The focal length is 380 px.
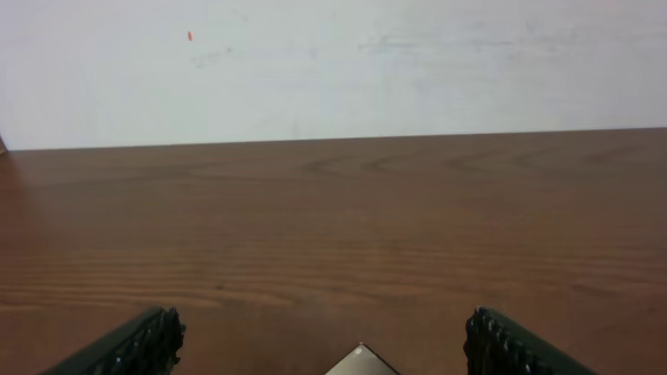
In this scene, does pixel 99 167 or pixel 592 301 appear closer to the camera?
pixel 592 301

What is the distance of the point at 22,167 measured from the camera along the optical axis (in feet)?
1.826

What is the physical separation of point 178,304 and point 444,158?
392 mm

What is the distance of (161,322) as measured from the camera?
0.298 ft

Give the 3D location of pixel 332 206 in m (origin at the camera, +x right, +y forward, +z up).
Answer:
(-0.001, 0.443, -0.022)

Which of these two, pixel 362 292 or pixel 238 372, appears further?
pixel 362 292

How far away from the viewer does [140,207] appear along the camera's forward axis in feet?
1.478

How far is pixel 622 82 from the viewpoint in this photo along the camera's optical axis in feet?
1.927

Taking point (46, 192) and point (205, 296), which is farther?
point (46, 192)

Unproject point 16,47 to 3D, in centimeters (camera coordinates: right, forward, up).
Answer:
(-46.1, 53.8, 20.5)

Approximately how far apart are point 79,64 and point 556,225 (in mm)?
669

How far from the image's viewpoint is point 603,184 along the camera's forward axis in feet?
1.540

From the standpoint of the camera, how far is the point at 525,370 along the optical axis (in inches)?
2.82

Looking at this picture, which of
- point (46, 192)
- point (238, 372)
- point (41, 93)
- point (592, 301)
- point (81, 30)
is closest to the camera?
point (238, 372)

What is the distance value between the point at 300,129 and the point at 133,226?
11.45 inches

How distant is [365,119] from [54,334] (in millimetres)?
472

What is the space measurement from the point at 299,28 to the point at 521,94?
1.158 feet

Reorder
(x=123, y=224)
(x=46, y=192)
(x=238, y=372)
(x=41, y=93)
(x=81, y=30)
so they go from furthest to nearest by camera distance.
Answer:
1. (x=41, y=93)
2. (x=81, y=30)
3. (x=46, y=192)
4. (x=123, y=224)
5. (x=238, y=372)

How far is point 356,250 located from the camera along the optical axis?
37.2 cm

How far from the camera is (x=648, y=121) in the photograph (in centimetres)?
62.1

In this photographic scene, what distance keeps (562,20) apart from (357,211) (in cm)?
41.1

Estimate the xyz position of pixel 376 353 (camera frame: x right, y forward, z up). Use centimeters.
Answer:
(3.1, 27.3, -12.1)

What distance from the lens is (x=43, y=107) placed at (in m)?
0.580
